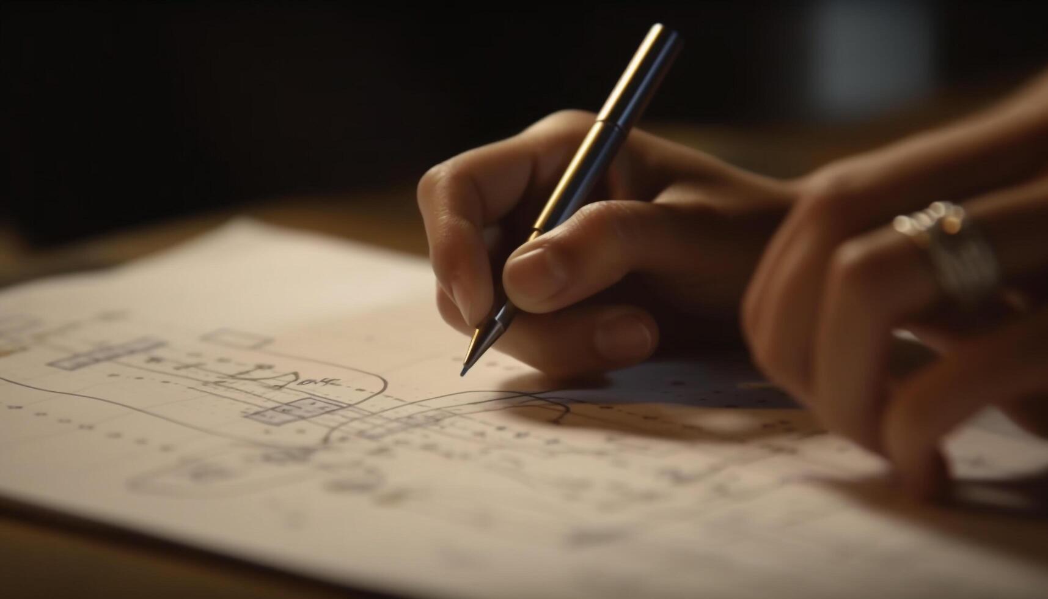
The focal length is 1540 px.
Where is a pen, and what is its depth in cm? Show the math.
Position in the image: (592, 159)
Opposite edges: (463, 376), (668, 29)
Size in pixels = sqrt((668 - 463)**2 + (376 - 29)**2) = 403 px
True size ~ 13.3 cm
Depth = focal length * true size / size in pixels = 1540 * 13.3 / 403 = 50.8 cm
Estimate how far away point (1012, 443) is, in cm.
43.0
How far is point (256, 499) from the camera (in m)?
0.398
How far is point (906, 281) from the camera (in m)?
0.382
